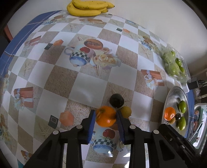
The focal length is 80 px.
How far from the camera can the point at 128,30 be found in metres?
0.24

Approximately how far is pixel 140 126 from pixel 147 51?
24.1 cm

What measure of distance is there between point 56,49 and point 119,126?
226 millimetres

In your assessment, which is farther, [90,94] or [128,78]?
[128,78]

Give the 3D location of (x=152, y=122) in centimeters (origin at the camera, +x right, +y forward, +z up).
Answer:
(12.5, 17.2, -8.4)

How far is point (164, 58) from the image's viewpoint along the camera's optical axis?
0.735ft

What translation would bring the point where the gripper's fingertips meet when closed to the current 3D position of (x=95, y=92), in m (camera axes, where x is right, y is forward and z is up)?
(-0.019, 0.031, 0.032)

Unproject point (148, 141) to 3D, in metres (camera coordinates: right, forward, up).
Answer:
(0.046, 0.063, -0.054)

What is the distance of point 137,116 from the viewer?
0.17 meters

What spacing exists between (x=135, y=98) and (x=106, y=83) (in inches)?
3.08

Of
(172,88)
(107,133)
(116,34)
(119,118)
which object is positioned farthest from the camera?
(116,34)

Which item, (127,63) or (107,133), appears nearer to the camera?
(107,133)

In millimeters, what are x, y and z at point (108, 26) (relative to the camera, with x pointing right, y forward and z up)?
(12, 221, 235)

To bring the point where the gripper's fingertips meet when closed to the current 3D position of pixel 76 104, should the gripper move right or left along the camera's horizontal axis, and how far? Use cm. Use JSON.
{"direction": "left", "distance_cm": 5.5}

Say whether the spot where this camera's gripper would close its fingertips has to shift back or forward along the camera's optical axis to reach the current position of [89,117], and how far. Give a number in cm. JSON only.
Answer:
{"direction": "back", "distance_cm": 2.9}

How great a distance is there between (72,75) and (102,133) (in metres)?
0.14

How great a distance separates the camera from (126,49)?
20.7 centimetres

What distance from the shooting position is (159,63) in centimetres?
23.1

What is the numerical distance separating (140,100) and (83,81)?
0.14m

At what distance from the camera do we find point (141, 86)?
18.8cm

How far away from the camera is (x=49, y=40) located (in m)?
0.17

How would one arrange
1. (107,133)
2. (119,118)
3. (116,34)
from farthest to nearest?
(116,34), (107,133), (119,118)

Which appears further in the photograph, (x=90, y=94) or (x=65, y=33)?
(x=65, y=33)

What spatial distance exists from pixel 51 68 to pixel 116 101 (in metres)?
0.17

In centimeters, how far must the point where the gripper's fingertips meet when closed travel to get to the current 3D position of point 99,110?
1.0

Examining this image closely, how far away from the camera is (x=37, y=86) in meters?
0.14

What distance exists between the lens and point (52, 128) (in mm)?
123
